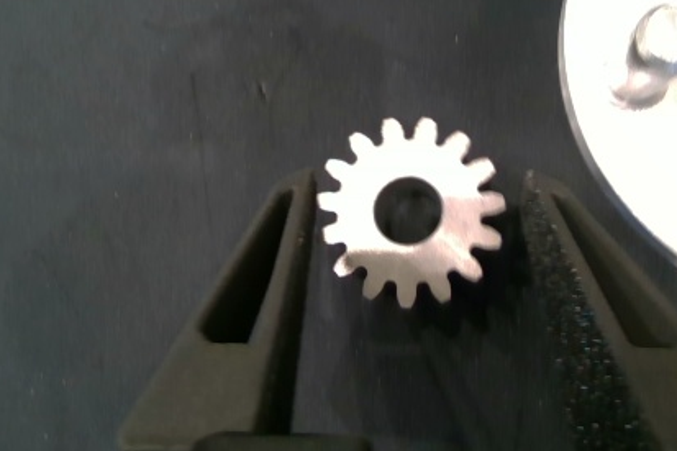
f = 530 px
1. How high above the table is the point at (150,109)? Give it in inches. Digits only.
0.0
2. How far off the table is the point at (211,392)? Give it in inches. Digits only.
2.9
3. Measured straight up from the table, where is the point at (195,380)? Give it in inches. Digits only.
2.9
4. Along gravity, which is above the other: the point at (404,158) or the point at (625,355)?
point at (625,355)
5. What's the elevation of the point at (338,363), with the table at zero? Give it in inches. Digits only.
0.0
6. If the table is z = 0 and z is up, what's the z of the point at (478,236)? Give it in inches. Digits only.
0.9
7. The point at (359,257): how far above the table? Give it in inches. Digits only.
0.9
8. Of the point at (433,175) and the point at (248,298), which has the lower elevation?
point at (433,175)
